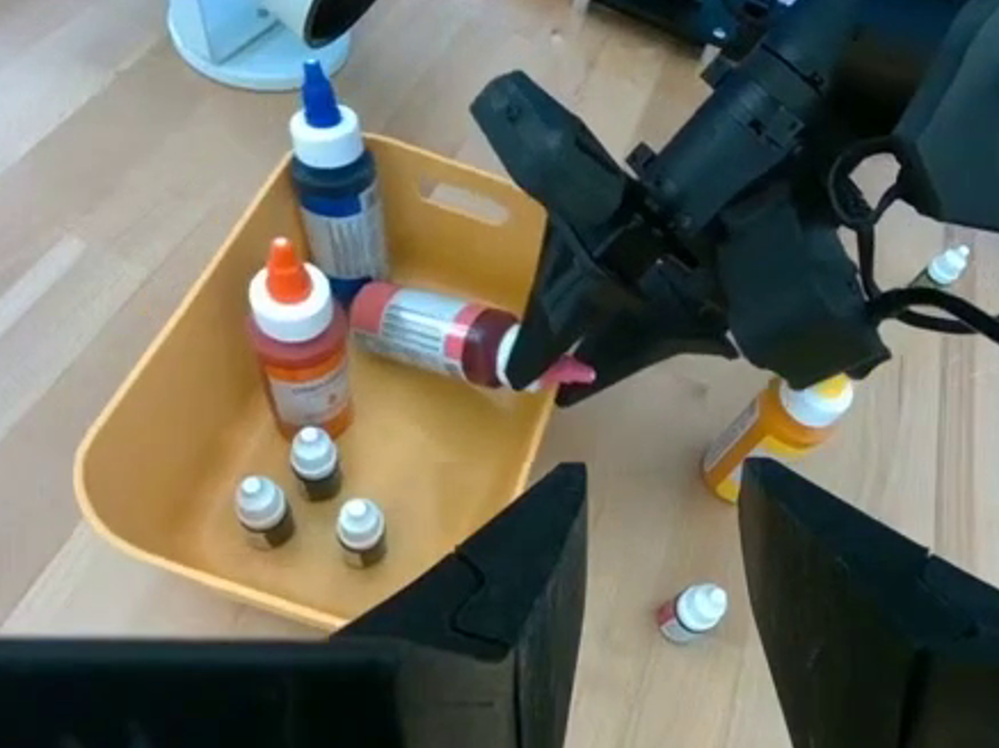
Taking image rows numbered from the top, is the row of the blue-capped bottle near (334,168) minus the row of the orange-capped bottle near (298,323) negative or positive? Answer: Negative
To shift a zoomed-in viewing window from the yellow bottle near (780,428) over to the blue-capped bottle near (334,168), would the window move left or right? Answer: Left
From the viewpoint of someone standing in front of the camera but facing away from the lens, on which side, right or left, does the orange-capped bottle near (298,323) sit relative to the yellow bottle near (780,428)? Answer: Left
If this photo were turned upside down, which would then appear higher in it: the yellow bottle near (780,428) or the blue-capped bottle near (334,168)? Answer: The yellow bottle
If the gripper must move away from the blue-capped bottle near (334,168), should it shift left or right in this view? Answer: Right
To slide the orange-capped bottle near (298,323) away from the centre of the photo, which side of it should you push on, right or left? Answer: Right
